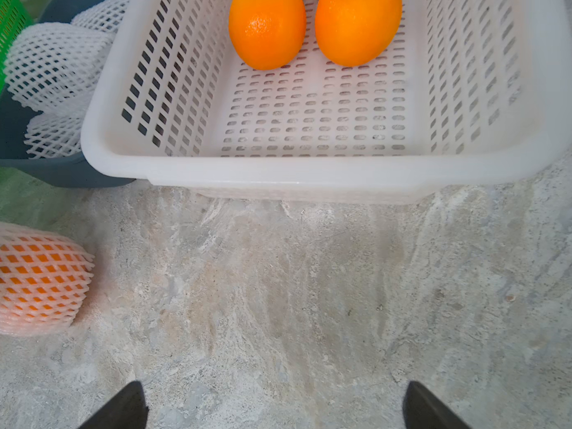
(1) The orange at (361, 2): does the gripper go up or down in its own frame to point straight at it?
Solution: up
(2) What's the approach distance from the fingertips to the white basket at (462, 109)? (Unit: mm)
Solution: ~141 mm
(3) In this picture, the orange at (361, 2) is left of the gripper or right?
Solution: right
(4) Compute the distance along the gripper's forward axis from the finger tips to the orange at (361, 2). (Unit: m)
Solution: ~0.224 m
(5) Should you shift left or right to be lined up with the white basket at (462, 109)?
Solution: right
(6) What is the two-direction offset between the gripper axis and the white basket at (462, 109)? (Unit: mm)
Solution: right by 128 mm, then up by 75 mm
